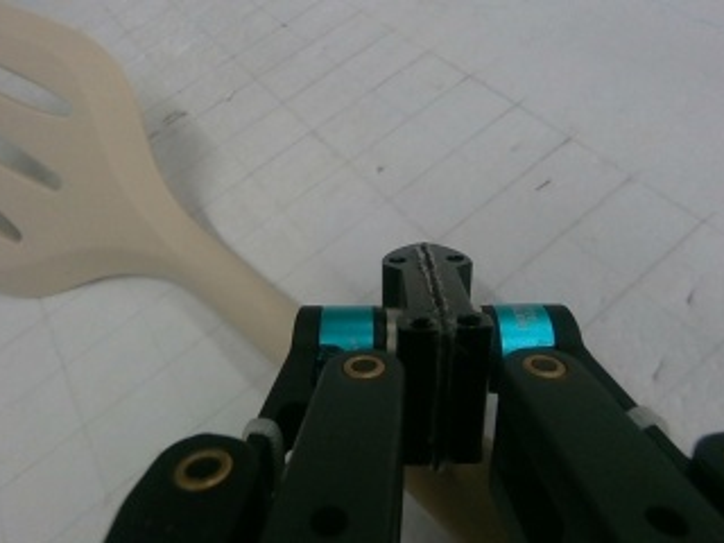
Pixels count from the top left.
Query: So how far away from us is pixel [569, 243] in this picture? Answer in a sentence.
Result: From where the picture was taken, pixel [569, 243] is about 4.5 inches away.
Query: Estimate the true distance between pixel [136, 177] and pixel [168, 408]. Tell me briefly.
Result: Straight-line distance, pixel [136, 177] to pixel [168, 408]: 2.4 inches.
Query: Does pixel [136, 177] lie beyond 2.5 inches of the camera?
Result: yes
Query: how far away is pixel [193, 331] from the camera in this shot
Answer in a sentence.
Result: The depth of pixel [193, 331] is 5.0 inches.
